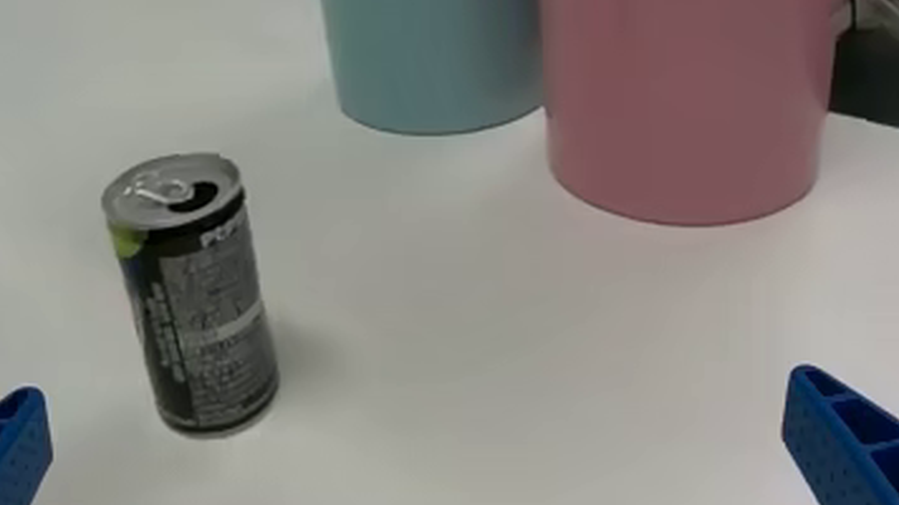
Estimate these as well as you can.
- What's the can's width?
[a] 49 mm
[b] 119 mm
[c] 77 mm
- a
- I'd like the real length of the can, please.
[a] 226 mm
[b] 115 mm
- b
- How much distance separates the camera from the can?
[a] 3232 mm
[b] 367 mm
[c] 1565 mm
[d] 758 mm
- b
